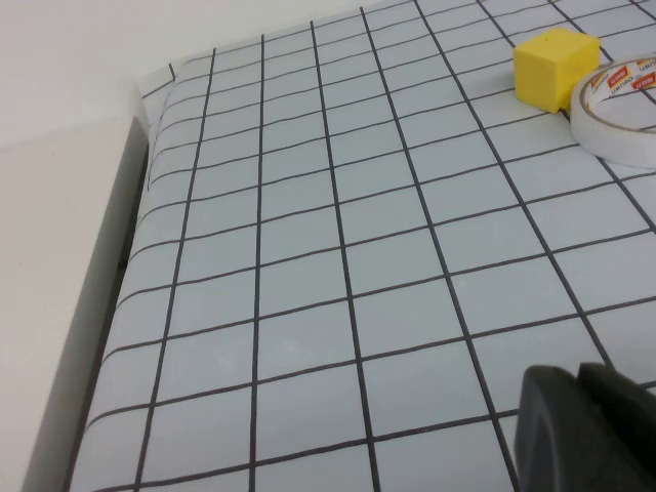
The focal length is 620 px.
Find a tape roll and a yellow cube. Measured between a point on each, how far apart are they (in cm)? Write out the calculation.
Tape roll: at (620, 108), depth: about 37.0 cm
Yellow cube: at (552, 68), depth: about 36.4 cm
Gap in the image plane: about 4.7 cm
Depth gap = 37.0 - 36.4 = 0.6 cm
Total distance = sqrt(gap in the image plane^2 + depth gap^2) = sqrt(4.7^2 + 0.6^2) = 4.7 cm
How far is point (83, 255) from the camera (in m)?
0.459
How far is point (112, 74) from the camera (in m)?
0.610
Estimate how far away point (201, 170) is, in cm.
43.2
